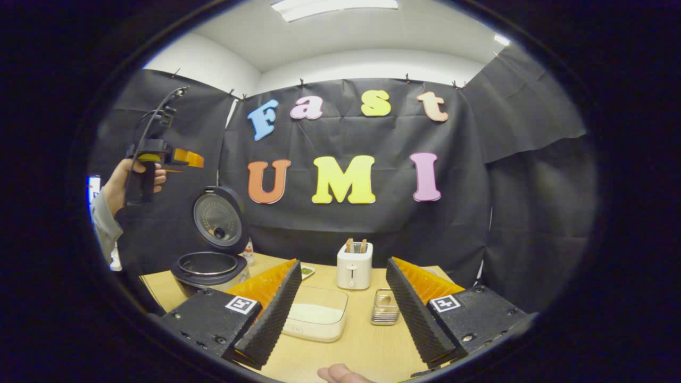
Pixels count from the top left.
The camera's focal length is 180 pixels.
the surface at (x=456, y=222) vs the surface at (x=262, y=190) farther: the surface at (x=262, y=190)
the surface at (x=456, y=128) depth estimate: 34 in
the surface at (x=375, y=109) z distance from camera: 40 in
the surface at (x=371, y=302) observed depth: 18 in
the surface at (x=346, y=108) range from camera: 41 in
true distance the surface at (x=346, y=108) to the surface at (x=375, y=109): 8 in
